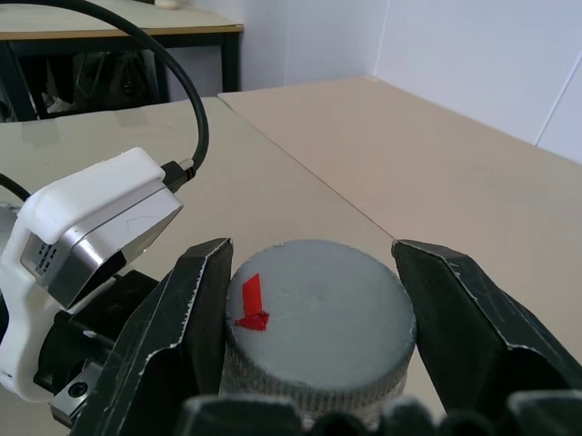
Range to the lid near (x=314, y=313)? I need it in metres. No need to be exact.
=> 0.08 metres
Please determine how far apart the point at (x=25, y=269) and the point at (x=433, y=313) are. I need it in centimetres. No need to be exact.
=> 12 centimetres
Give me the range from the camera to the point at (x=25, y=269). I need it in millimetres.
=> 111 millimetres
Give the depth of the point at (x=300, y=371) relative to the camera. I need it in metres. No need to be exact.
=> 0.07 metres
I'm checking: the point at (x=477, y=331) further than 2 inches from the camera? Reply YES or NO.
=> YES
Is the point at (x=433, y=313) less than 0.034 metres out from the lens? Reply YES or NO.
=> NO
